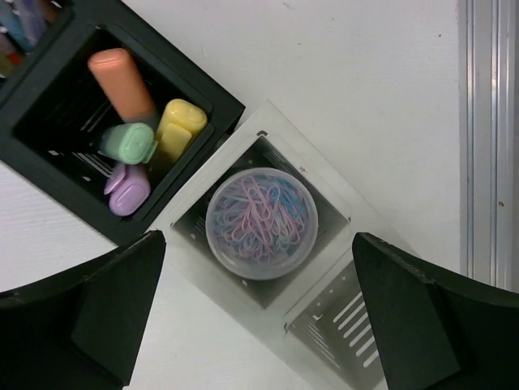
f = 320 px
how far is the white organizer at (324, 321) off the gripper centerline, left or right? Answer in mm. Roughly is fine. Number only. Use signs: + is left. -63
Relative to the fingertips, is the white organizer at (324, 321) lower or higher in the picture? lower
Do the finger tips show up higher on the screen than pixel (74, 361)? yes
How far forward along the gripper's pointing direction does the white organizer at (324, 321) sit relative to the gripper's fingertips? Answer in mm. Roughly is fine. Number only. 22
